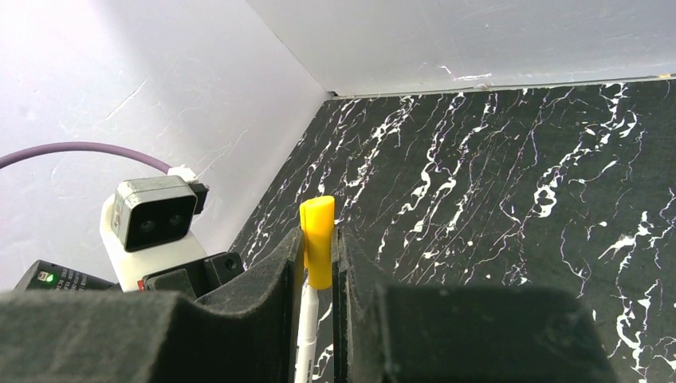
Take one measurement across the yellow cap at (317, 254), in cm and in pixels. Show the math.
Real size ≈ 3.8 cm
Edges: (317, 198), (317, 289)
Apparent size = 289 − 198 = 91 px
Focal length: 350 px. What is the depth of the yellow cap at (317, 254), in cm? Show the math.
Depth = focal length × real size ÷ apparent size = 350 × 3.8 ÷ 91 = 14.6 cm
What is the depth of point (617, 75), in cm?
43.0
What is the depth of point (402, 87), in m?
0.683
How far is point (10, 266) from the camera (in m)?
0.560
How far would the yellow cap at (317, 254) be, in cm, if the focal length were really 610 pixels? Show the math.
Depth = focal length × real size ÷ apparent size = 610 × 3.8 ÷ 91 = 25.5 cm
